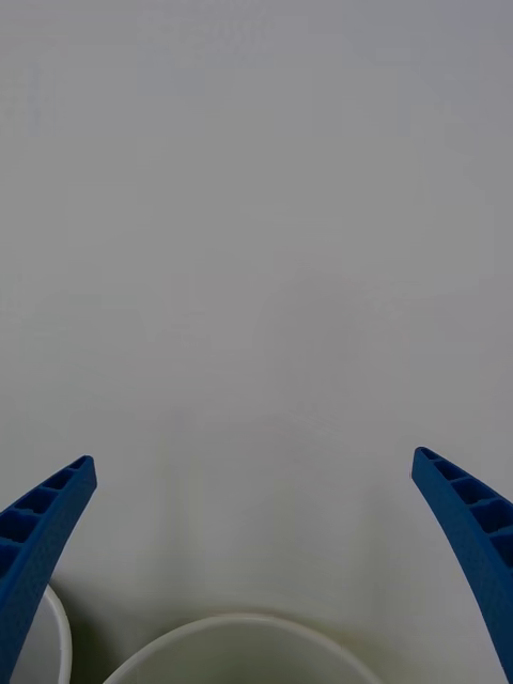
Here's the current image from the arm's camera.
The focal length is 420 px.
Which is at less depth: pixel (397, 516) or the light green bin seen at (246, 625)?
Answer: pixel (397, 516)
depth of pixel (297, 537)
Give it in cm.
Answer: 25.6
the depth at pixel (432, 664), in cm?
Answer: 28.0
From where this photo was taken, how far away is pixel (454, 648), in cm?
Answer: 27.0
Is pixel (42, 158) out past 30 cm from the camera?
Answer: no
